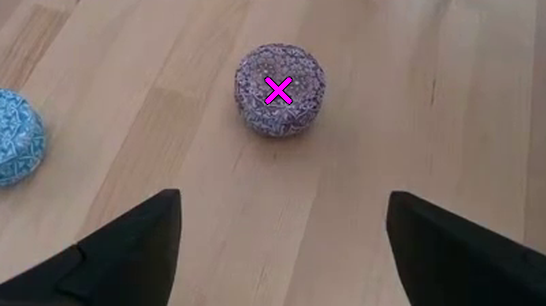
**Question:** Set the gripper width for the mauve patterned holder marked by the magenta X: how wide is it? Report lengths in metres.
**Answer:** Roughly 0.060 m.

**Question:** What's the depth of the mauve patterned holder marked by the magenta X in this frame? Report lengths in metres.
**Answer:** 0.293 m or so.

